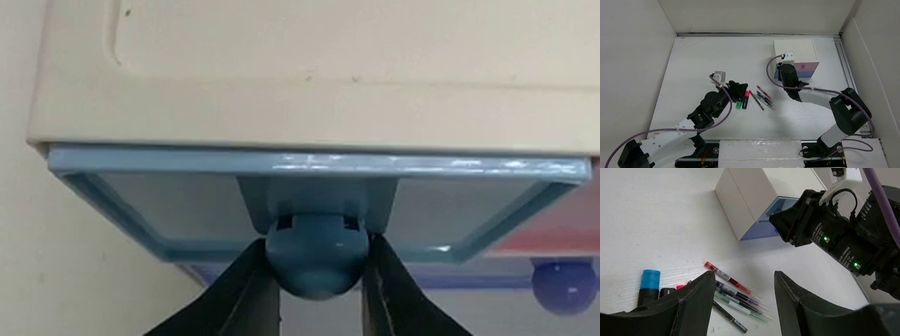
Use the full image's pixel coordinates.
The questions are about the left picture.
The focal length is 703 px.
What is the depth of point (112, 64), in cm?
9.6
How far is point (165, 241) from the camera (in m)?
0.142
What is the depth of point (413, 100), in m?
0.098
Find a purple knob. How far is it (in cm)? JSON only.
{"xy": [562, 287], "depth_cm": 23.2}
